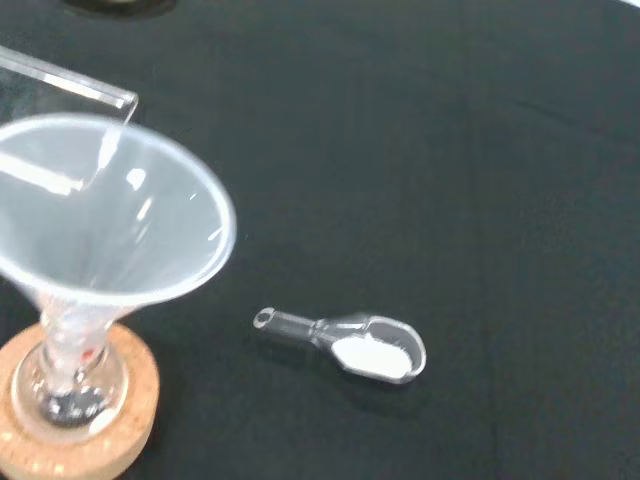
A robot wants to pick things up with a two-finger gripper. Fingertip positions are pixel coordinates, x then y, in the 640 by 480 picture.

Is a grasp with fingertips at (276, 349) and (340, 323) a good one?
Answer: No

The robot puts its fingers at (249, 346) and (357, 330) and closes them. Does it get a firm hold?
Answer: No

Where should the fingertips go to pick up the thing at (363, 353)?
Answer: [[304, 371], [314, 304]]

